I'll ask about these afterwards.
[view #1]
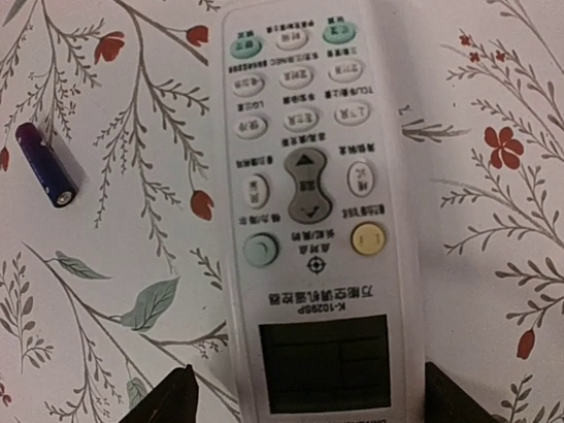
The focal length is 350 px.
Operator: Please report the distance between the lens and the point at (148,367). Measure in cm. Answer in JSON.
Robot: {"answer_cm": 11.0}
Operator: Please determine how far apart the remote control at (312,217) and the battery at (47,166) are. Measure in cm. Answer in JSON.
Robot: {"answer_cm": 10.3}
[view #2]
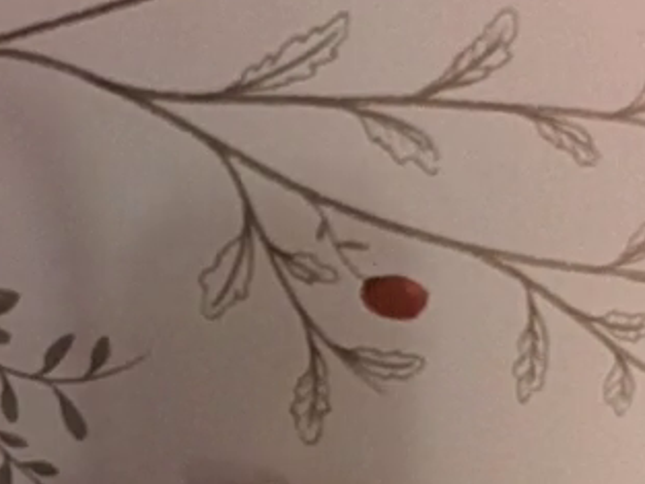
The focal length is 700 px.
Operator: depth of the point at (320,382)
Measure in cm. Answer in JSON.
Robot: {"answer_cm": 8.8}
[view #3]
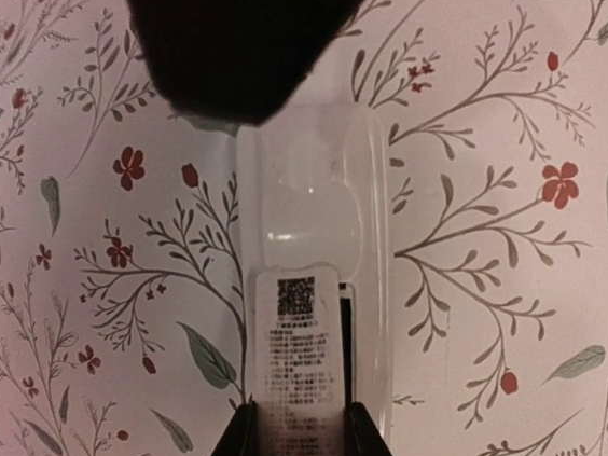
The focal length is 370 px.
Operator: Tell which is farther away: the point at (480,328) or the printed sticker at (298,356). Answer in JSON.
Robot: {"answer": "point at (480,328)"}
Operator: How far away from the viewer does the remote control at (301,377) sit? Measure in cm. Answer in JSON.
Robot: {"answer_cm": 9.1}
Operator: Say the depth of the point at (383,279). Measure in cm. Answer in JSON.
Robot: {"answer_cm": 12.1}
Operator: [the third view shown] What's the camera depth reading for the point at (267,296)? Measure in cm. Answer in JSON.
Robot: {"answer_cm": 10.2}
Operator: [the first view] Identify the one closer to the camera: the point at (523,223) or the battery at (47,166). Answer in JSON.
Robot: {"answer": "point at (523,223)"}
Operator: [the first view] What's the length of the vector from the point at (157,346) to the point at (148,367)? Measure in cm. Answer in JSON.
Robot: {"answer_cm": 1.0}
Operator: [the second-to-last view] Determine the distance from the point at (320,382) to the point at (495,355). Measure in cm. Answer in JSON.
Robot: {"answer_cm": 2.3}
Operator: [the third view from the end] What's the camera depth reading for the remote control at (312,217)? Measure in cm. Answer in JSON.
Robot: {"answer_cm": 8.7}
